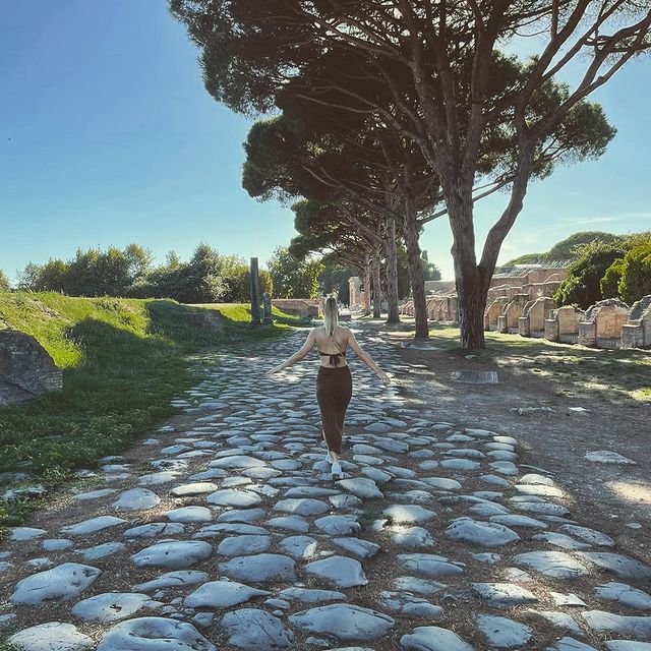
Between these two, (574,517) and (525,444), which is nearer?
(574,517)

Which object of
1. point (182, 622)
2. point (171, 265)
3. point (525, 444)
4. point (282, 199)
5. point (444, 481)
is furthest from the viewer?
point (171, 265)

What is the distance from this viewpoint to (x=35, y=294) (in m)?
10.9

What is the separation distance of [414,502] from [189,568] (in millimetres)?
1632

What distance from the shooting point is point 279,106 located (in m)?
16.6

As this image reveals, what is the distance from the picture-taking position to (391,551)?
113 inches

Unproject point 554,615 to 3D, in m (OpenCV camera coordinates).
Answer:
(0.96, 1.22, 2.24)

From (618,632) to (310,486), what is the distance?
213 centimetres

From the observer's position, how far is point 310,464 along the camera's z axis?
4438 mm

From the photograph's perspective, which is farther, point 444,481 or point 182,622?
point 444,481

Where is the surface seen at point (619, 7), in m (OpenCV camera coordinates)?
(7.57, -8.17, 13.70)

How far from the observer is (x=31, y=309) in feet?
31.4

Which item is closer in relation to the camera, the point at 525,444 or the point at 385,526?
the point at 385,526

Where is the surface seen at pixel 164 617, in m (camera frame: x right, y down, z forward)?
(-0.64, 1.16, 2.11)

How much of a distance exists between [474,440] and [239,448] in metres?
2.35

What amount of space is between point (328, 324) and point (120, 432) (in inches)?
102

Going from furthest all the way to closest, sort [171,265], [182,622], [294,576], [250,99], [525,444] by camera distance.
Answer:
1. [171,265]
2. [250,99]
3. [525,444]
4. [294,576]
5. [182,622]

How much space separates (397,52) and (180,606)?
13135mm

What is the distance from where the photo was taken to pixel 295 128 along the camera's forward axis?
17.5 meters

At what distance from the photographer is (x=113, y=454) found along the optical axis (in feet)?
15.9

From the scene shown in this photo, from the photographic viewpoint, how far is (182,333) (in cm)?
1502

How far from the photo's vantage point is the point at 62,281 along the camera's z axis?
48219 mm

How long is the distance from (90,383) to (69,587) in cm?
545
